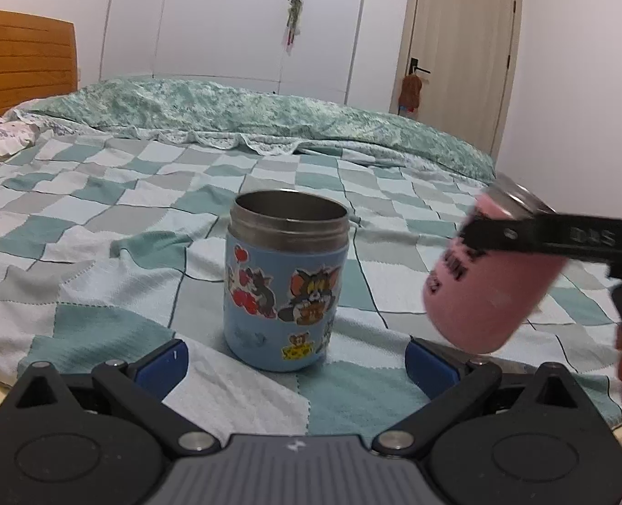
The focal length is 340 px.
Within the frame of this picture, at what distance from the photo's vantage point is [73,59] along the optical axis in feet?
4.580

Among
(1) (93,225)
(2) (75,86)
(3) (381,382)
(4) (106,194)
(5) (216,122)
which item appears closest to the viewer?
(3) (381,382)

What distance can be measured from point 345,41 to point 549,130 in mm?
1481

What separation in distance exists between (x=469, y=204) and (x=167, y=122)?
36.69 inches

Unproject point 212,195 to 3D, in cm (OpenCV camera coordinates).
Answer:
(-16.5, -9.6, 55.2)

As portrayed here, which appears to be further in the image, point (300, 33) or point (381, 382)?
point (300, 33)

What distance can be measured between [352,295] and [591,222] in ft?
0.832

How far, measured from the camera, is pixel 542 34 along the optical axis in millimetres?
1658

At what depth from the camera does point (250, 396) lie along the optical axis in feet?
0.639

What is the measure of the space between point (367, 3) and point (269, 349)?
7.760ft

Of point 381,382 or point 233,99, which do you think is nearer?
point 381,382

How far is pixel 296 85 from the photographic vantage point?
2.030 metres

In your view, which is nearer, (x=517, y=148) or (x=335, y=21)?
(x=335, y=21)

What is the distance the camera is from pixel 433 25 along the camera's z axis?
1871mm

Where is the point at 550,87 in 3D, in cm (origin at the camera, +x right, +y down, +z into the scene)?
(163.9, -112.1, 169.1)

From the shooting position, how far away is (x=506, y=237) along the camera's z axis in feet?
0.531

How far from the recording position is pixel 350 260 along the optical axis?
41.8 centimetres

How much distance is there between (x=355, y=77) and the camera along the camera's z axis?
2.024 m

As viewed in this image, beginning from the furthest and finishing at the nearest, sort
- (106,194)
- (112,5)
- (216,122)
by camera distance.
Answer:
(112,5), (216,122), (106,194)

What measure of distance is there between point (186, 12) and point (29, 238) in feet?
7.131

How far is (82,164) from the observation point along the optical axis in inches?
24.63

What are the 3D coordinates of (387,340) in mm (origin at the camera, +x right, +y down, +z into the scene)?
(65, 74, 276)

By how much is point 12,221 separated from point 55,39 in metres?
1.673
